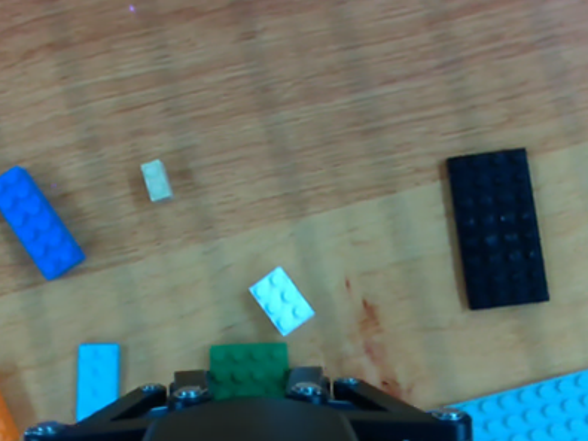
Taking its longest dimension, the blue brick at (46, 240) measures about 0.05 m.
